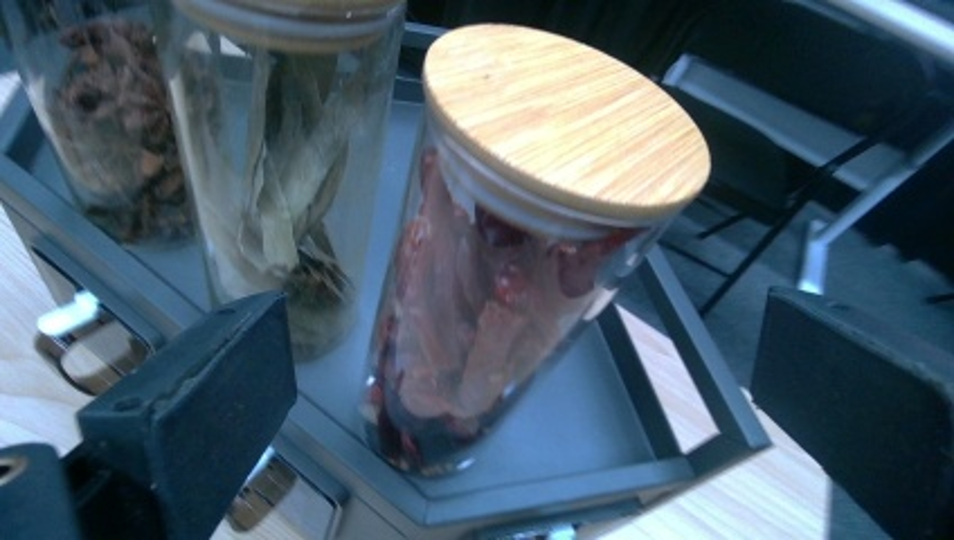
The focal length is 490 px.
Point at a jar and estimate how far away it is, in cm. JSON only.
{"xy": [561, 167], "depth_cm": 9.3}
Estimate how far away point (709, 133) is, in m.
1.197
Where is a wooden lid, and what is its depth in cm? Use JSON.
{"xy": [565, 120], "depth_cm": 10.4}
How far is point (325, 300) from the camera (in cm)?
19.5
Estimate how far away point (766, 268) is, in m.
1.618
